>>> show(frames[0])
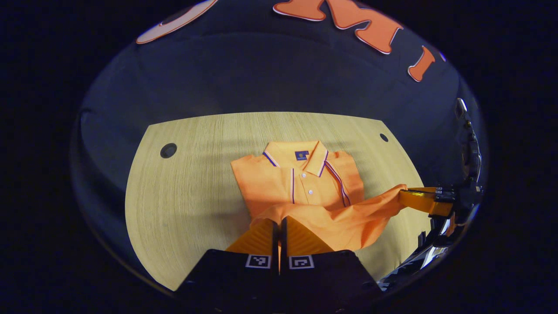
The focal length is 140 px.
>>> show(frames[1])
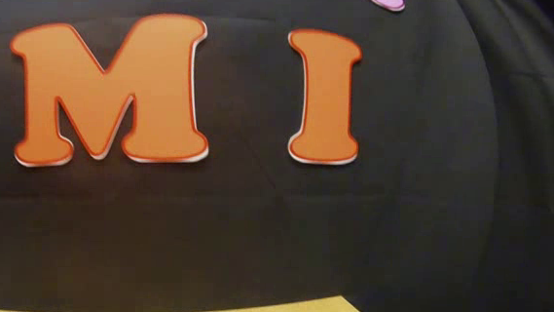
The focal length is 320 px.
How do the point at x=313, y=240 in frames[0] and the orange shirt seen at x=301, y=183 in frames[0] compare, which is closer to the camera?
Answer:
the point at x=313, y=240 in frames[0]
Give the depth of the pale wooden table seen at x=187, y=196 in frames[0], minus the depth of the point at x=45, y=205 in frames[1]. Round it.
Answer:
-17 cm
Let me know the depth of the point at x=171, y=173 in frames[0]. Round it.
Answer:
28 cm
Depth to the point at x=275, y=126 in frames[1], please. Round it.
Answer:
56 cm
